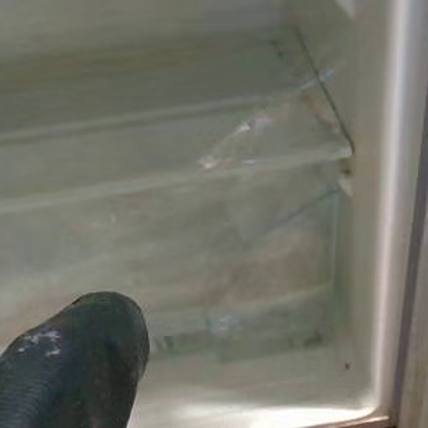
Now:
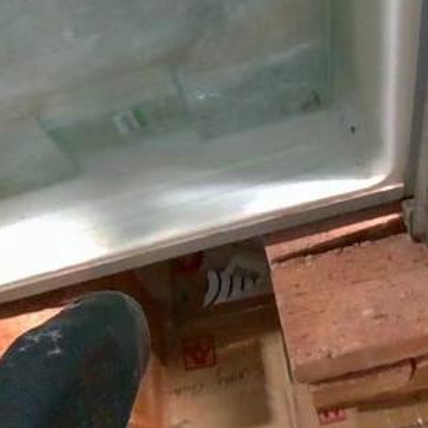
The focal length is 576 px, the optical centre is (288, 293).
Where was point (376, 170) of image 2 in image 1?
[365, 403]
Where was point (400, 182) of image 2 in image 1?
[385, 416]
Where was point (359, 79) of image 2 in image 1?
[354, 329]
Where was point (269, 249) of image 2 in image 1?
out of view
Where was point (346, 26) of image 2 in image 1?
[346, 288]
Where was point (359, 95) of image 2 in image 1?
[354, 340]
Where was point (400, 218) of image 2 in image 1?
out of view
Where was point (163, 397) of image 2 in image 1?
out of view
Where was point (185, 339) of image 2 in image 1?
out of view
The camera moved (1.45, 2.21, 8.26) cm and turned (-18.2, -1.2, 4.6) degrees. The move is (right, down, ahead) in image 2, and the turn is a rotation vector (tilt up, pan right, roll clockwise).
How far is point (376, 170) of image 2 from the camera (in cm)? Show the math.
In image 1: (365, 403)
Lens distortion: small
Corrected for the turn = (365, 403) rotated by (18.2, 1.2, -4.6) degrees = (378, 212)
Disparity in y = 212 - 170 = 42 px
Pixels from centre = 212 - 293 = -81 px
Depth = (focal length * move down - pixels from centre * move ahead) / disparity = (576 * 2.21 - (-81) * 8.26) / 42 = (1272.96 - (-669.06)) / 42 = 1942.02 / 42 = 46.2 cm
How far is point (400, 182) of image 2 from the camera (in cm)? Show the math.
In image 1: (385, 416)
Lens distortion: small
Corrected for the turn = (385, 416) rotated by (18.2, 1.2, -4.6) degrees = (398, 223)
Disparity in y = 223 - 182 = 41 px
Pixels from centre = 223 - 293 = -70 px
Depth = (focal length * move down - pixels from centre * move ahead) / disparity = (576 * 2.21 - (-70) * 8.26) / 41 = (1272.96 - (-578.2)) / 41 = 1851.16 / 41 = 45.2 cm
